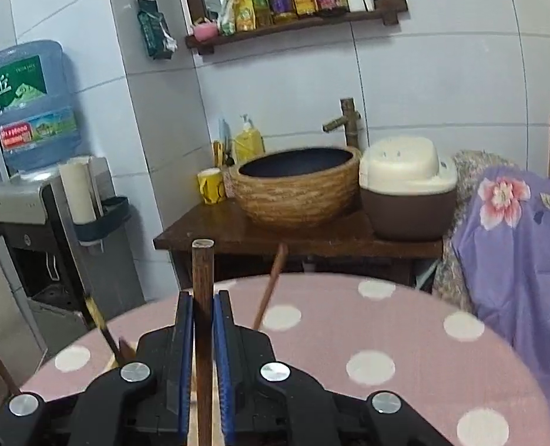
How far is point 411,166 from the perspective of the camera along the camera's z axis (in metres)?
0.71

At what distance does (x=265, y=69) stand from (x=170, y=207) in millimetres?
579

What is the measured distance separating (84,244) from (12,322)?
19.48 inches

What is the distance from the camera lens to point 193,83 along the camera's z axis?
4.037 ft

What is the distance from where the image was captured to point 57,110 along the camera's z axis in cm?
86.2

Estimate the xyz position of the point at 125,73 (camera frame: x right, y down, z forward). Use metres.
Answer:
(-0.410, -0.430, 0.897)

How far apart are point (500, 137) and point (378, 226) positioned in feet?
2.15

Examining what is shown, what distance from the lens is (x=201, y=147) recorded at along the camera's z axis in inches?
50.72

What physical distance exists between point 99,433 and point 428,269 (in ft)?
2.87

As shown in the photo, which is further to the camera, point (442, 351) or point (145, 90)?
point (145, 90)

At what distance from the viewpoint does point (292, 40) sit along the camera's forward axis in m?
1.11

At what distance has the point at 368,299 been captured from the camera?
623 millimetres

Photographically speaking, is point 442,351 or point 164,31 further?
point 164,31

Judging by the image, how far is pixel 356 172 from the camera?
0.93 meters

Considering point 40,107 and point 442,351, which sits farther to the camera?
point 40,107

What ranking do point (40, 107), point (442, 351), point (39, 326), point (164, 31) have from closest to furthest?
1. point (442, 351)
2. point (40, 107)
3. point (164, 31)
4. point (39, 326)

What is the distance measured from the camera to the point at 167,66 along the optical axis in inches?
42.80

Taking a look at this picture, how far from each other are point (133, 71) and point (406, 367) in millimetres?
995

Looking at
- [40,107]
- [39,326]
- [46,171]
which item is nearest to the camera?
[40,107]

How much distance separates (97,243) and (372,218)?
29.08 inches

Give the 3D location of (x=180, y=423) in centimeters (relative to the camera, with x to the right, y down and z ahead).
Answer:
(-1.7, 4.1, 6.3)

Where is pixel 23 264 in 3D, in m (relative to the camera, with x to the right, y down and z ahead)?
(-0.821, 0.148, 0.979)

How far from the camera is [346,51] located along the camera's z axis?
1.08 meters
